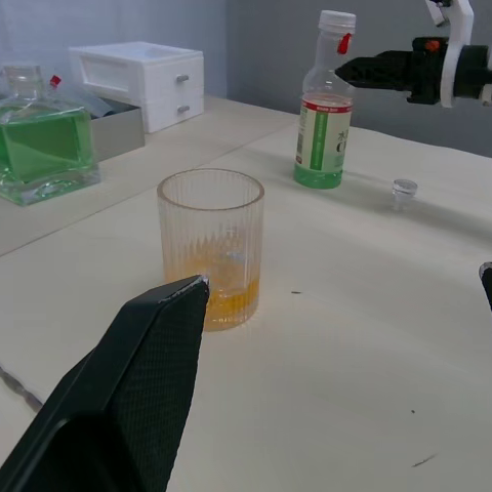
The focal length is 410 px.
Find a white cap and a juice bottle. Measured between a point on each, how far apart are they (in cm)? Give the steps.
White cap: pixel (341, 23), depth ≈ 42.4 cm
Juice bottle: pixel (325, 117), depth ≈ 46.6 cm
Offset across the image ≈ 8.7 cm
Depth offset = 46.6 - 42.4 = 4.2 cm
Straight-line distance = √(offset across the image² + depth offset²) = √(8.7² + 4.2²) = 9.7 cm
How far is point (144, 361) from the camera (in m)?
0.065
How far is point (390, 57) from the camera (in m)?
0.403
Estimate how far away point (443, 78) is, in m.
0.384
